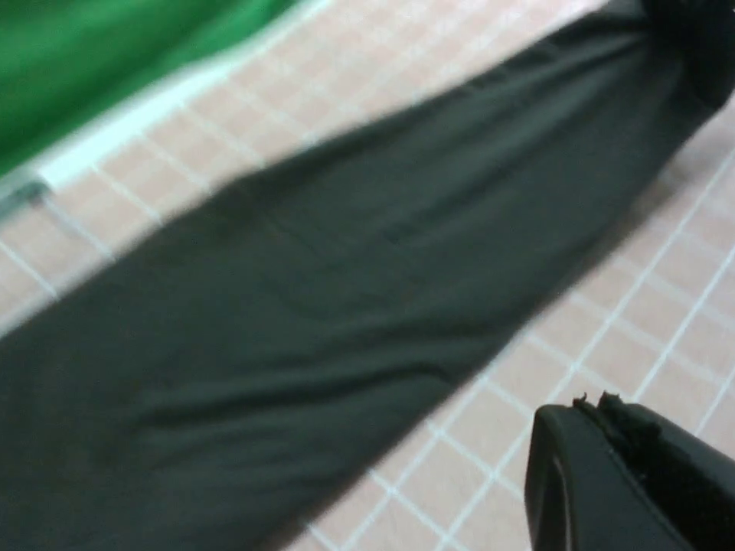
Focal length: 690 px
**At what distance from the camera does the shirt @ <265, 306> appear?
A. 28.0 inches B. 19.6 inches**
B. 19.6 inches

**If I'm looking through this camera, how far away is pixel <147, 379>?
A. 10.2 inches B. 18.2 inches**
B. 18.2 inches

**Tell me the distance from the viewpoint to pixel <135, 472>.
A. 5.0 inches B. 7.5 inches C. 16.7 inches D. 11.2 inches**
C. 16.7 inches

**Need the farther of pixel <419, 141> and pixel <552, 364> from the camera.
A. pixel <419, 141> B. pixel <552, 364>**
A. pixel <419, 141>

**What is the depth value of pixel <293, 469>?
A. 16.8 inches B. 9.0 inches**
A. 16.8 inches

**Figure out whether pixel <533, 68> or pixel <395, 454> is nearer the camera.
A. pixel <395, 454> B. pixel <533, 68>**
A. pixel <395, 454>

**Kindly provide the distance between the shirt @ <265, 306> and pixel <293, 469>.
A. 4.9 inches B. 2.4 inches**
A. 4.9 inches

